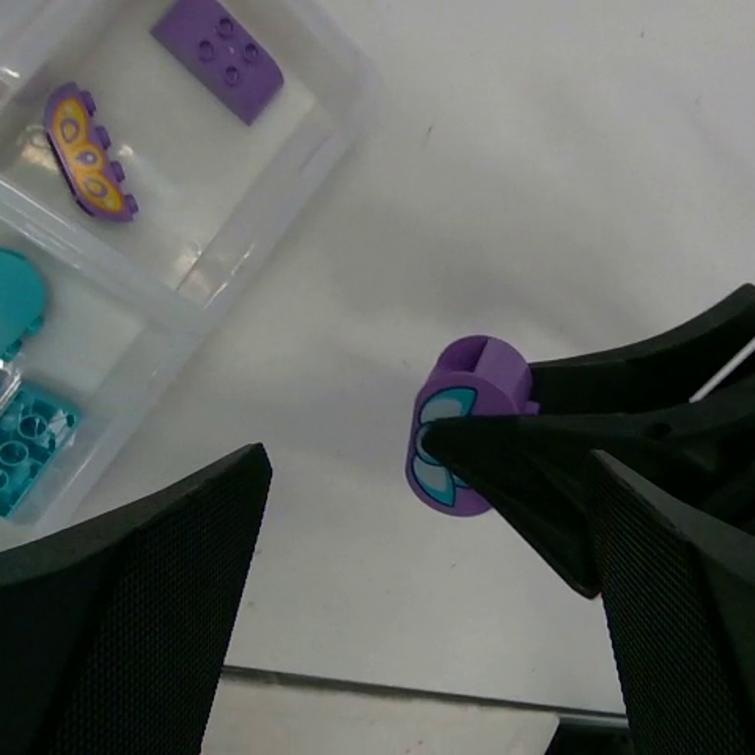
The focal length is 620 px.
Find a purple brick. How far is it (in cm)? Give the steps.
Location: (200, 32)
Opposite edges: (198, 78), (246, 30)
Apparent size = sqrt((246 - 198)^2 + (78 - 30)^2) = 68 px
Physical size: about 3.5 cm
Depth = focal length * physical size / apparent size = 620 * 3.5 / 68 = 31.9 cm
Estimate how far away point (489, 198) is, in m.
0.438
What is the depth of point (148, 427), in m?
0.359
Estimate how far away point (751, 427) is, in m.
0.169
